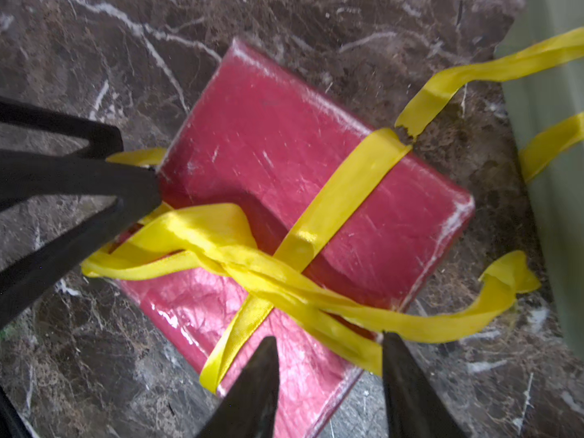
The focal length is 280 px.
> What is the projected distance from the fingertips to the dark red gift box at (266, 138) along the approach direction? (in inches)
2.3 in
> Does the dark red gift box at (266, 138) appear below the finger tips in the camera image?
no
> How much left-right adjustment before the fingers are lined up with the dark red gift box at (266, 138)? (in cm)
left by 2.9 cm
